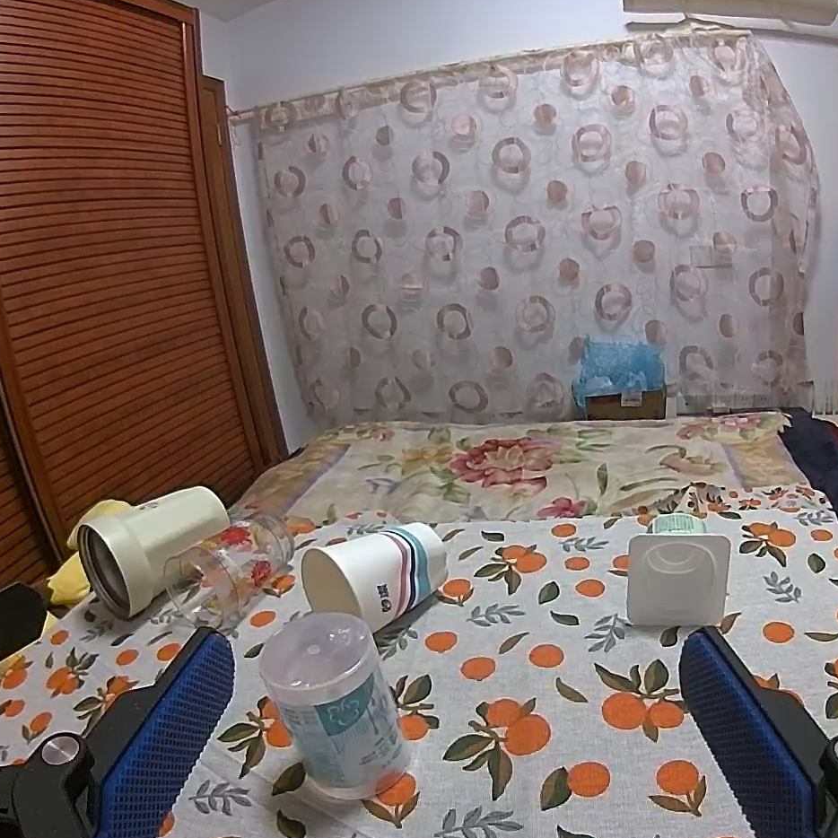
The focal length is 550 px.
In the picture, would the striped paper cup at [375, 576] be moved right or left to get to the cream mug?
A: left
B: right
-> A
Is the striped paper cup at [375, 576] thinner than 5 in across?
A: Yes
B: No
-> A
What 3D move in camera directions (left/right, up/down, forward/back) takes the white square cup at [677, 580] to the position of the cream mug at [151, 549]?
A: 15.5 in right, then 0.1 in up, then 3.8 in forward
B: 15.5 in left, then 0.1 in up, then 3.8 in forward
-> B
